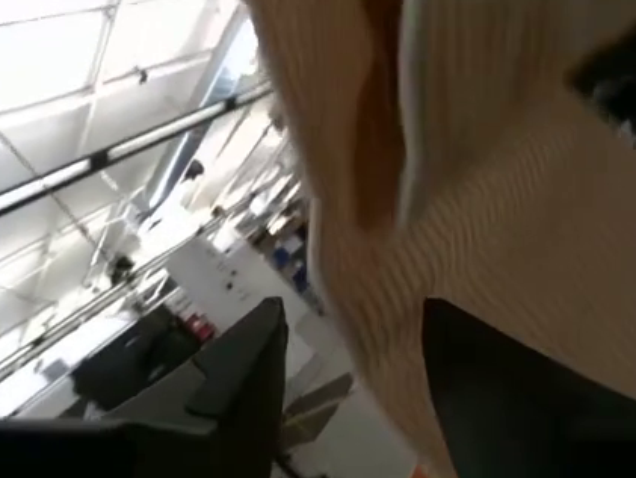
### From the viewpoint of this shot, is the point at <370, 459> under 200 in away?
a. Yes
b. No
a. Yes

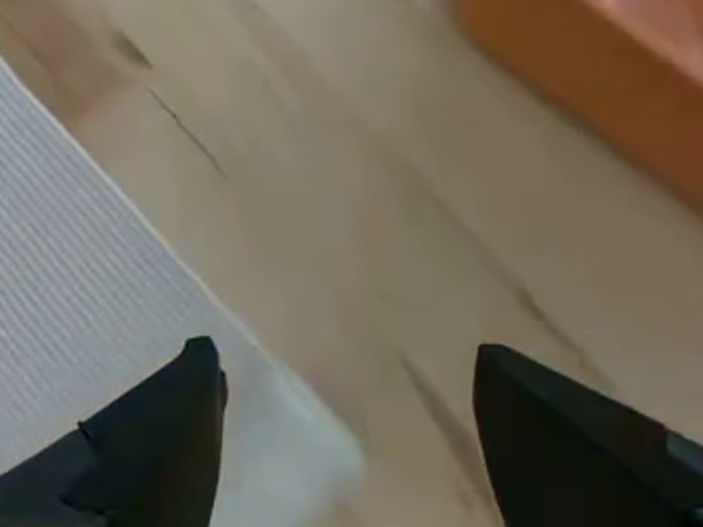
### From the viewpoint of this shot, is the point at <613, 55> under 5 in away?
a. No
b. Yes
a. No

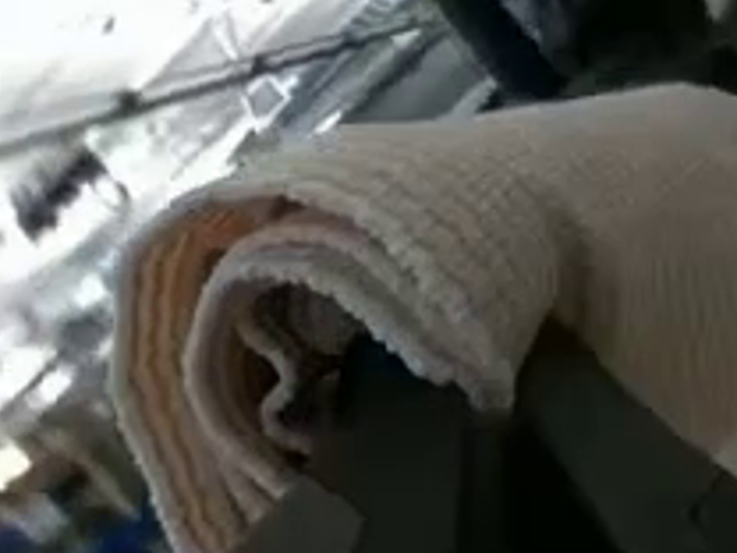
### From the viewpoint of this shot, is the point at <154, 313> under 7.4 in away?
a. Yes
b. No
a. Yes

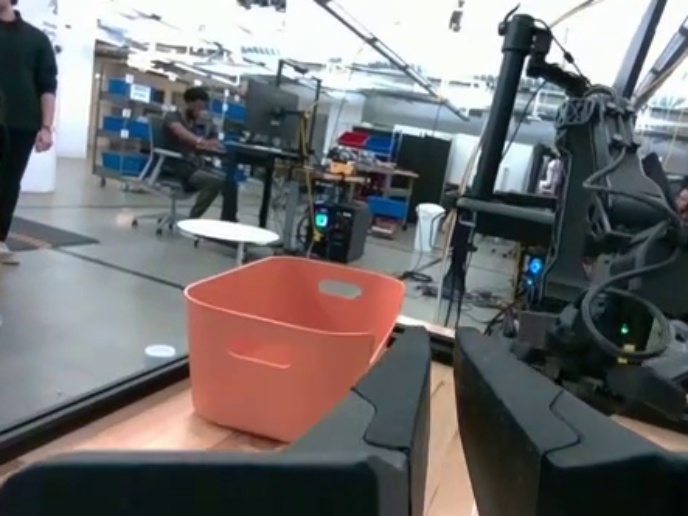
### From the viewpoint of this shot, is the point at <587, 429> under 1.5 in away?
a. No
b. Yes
a. No

